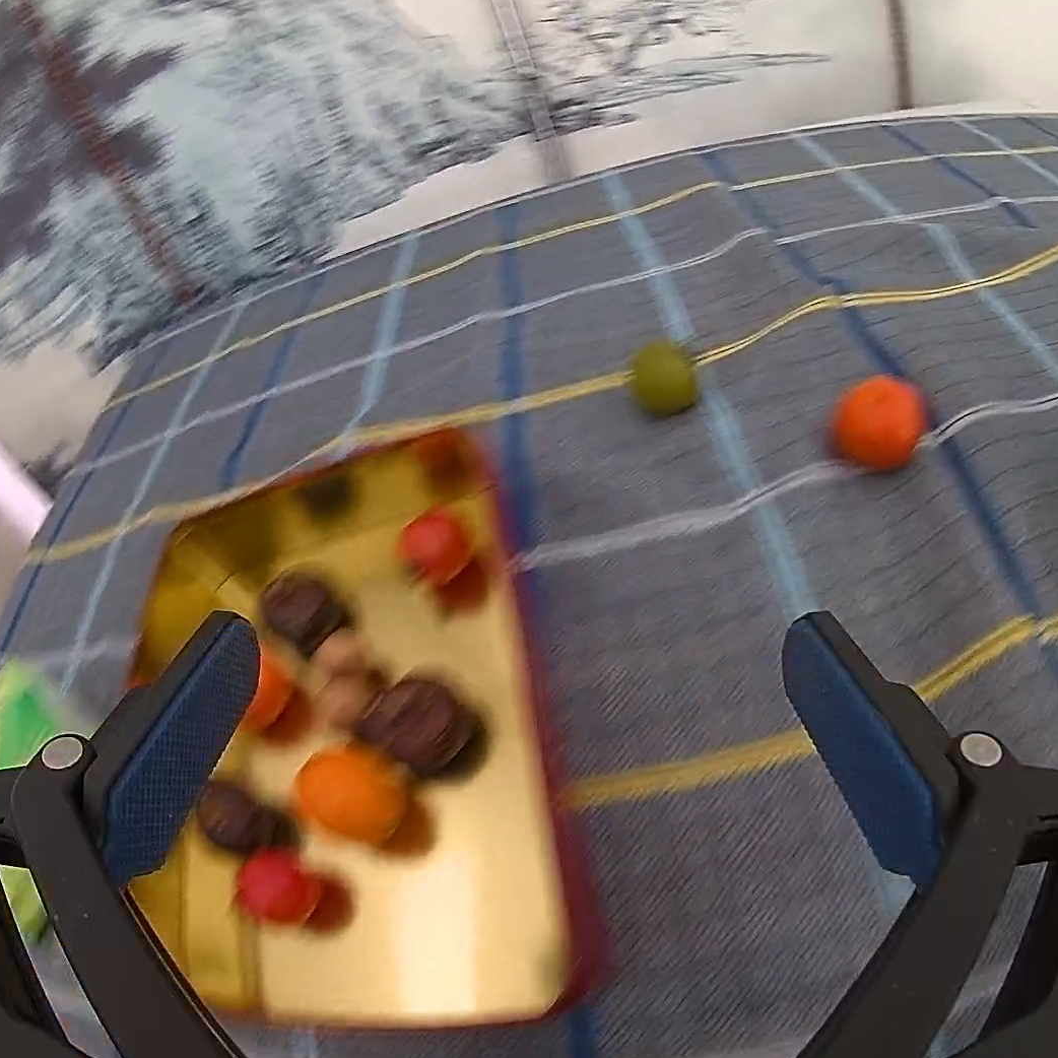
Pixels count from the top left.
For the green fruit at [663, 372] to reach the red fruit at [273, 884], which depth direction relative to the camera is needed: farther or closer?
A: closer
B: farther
A
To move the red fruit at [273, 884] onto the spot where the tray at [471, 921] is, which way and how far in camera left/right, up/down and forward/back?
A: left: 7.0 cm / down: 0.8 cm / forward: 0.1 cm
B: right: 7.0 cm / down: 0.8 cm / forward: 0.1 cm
B
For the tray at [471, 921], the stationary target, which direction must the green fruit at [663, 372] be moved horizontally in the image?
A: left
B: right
A
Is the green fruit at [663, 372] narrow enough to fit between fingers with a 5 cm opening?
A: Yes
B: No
A
